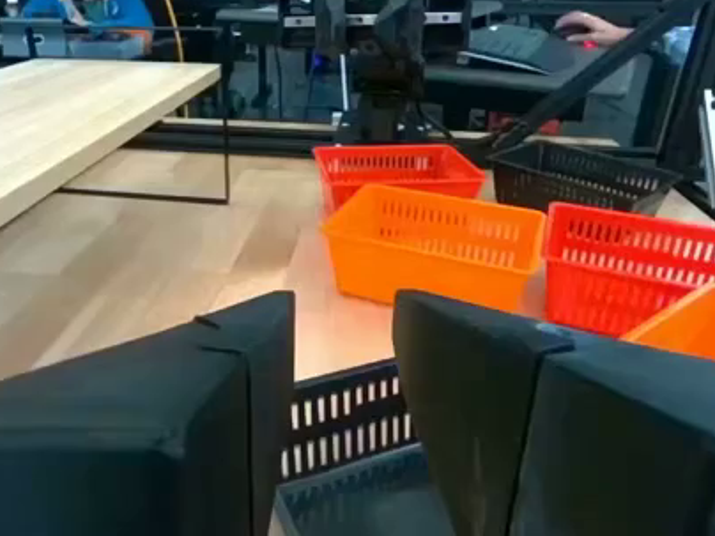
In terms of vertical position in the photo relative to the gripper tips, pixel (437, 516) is further down.
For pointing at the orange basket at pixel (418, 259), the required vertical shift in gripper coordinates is down.
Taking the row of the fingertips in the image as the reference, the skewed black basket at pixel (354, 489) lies below it.
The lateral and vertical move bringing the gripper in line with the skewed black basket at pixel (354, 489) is 0.8 inches to the right and 6.5 inches down.
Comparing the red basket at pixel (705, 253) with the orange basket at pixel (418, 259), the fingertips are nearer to the orange basket.
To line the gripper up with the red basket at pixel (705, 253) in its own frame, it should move 11.8 inches to the right and 4.4 inches down.
